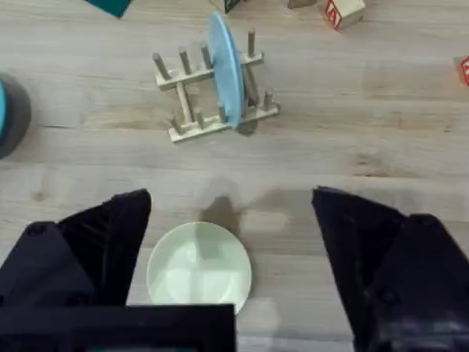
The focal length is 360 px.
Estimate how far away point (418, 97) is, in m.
0.416
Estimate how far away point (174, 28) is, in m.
0.440
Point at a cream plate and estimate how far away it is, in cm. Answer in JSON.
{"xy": [200, 268], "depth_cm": 39.3}
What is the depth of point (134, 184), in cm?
41.4
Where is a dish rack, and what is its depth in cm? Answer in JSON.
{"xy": [209, 83], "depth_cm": 42.7}
